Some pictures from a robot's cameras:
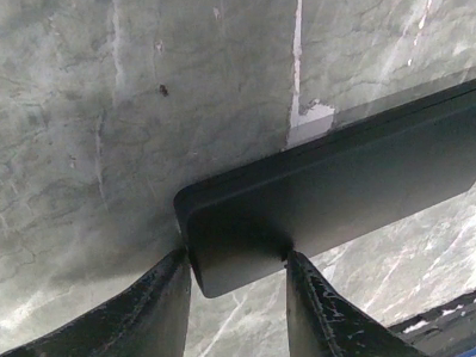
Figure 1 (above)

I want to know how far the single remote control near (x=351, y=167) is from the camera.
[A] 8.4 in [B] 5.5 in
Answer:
[B]
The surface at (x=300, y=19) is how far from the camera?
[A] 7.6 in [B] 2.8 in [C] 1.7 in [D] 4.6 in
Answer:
[D]
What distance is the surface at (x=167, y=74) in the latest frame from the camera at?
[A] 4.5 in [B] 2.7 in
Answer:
[A]
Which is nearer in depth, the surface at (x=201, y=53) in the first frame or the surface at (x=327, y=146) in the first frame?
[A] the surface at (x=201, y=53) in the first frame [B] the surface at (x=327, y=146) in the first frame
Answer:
[A]
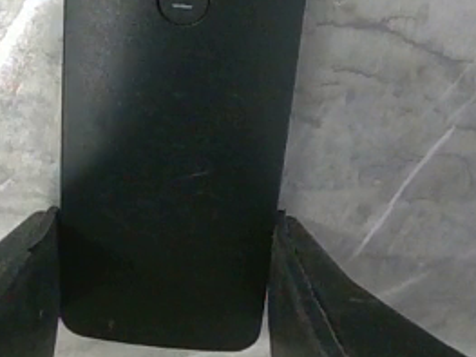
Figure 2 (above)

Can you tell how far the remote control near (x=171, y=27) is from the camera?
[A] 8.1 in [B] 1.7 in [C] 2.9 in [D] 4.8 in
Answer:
[D]
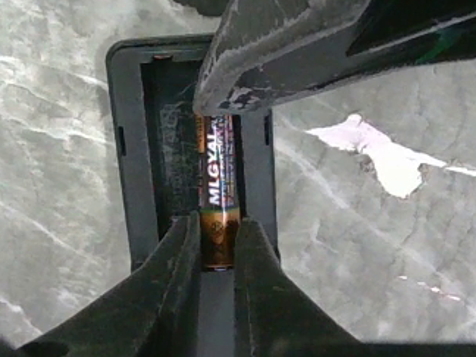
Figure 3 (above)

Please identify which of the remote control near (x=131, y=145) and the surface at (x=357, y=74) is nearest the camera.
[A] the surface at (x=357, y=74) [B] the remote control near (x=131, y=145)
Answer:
[A]
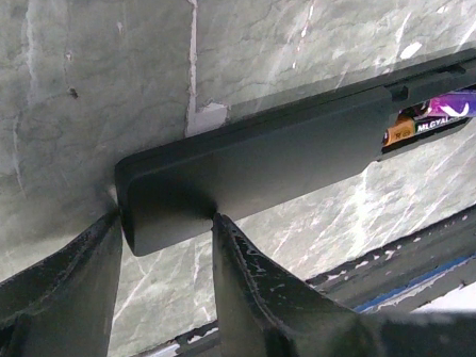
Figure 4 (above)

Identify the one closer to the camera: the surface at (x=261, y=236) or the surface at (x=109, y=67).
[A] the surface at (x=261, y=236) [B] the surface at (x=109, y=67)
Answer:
[B]
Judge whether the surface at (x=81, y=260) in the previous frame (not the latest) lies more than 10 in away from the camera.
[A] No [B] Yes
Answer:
[A]
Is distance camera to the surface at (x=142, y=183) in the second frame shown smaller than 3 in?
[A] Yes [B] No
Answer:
[B]
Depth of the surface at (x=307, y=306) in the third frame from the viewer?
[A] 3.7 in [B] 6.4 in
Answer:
[A]
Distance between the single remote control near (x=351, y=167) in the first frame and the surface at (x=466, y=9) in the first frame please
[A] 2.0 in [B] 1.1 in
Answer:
[A]
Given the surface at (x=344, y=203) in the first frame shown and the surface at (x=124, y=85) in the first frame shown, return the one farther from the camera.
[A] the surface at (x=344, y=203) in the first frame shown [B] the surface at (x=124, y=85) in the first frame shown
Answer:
[A]
